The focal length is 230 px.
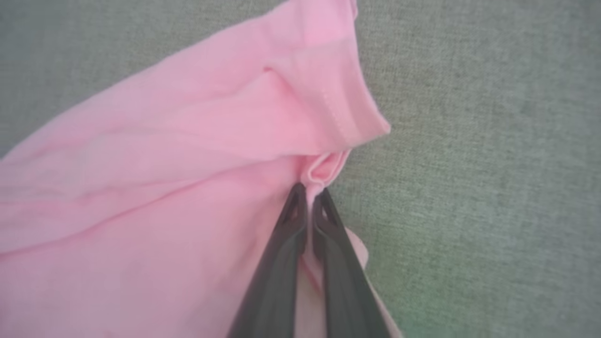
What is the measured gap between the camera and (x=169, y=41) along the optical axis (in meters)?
0.118

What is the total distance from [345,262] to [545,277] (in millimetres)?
88

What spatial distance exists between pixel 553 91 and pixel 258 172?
0.124 metres

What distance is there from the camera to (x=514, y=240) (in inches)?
3.51

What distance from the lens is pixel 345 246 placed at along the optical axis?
0.069 meters

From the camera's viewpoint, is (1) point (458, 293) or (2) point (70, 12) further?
(2) point (70, 12)

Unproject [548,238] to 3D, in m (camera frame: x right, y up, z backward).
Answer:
(0.097, -0.028, -0.087)

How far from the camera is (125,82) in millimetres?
112

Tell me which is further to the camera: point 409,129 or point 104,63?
point 104,63

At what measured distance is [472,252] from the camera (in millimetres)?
92

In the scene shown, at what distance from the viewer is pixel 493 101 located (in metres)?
0.092

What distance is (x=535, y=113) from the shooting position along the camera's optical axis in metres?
0.089

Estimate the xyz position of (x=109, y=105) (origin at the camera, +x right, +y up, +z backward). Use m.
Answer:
(-0.094, 0.030, -0.111)

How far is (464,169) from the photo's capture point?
0.305ft

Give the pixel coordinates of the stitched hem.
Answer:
(338, 108)

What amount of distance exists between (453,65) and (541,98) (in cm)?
3.6
